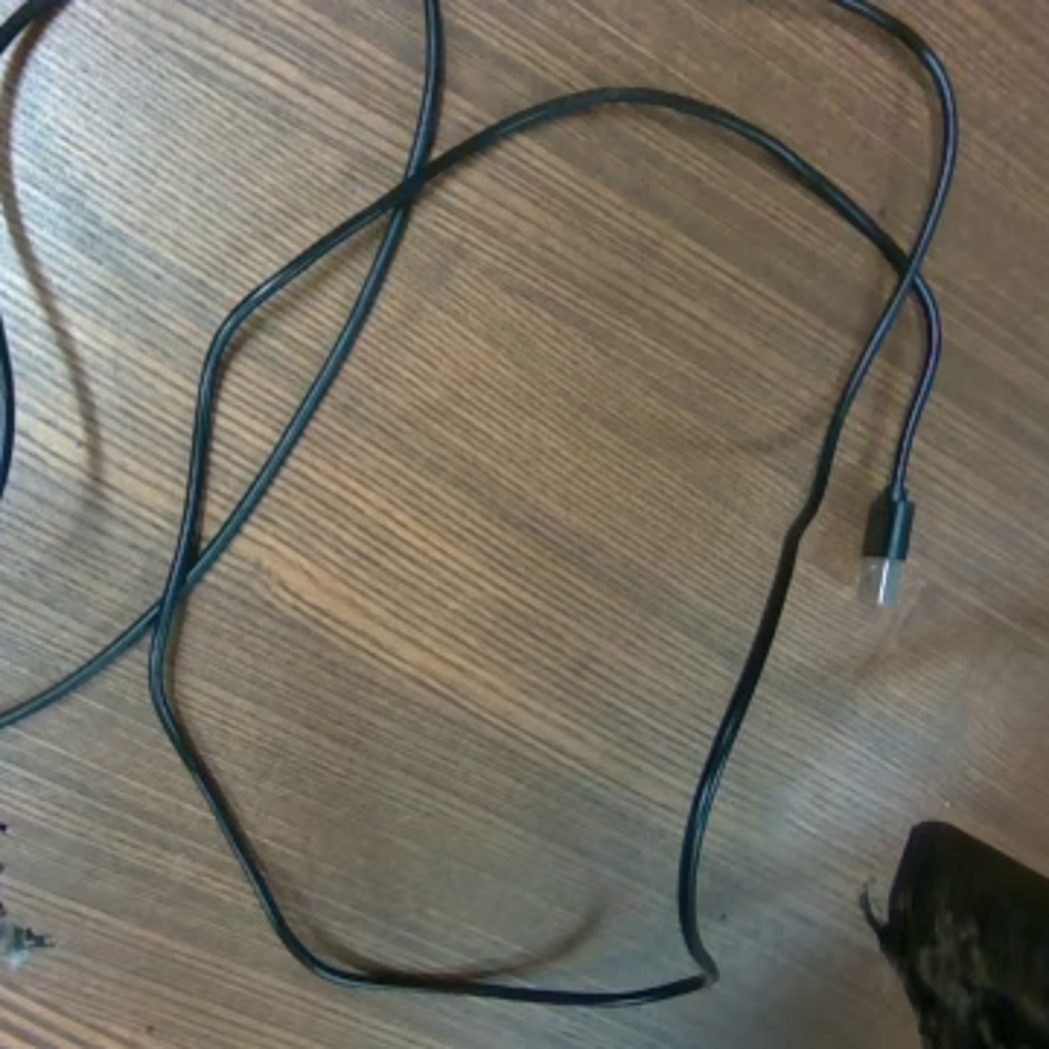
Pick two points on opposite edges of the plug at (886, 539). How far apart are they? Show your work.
Real size: about 3.1 cm
Endpoints: (876, 604), (895, 492)
Size in pixels = sqrt((895 - 876)^2 + (604 - 492)^2) = 114 px
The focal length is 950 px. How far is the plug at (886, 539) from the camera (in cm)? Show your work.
Depth = focal length * real size / size in pixels = 950 * 3.1 / 114 = 25.8 cm
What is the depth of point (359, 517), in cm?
24.3
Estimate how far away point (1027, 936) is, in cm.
7.5
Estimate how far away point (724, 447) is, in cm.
25.7
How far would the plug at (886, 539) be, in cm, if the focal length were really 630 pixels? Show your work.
Depth = focal length * real size / size in pixels = 630 * 3.1 / 114 = 17.1 cm
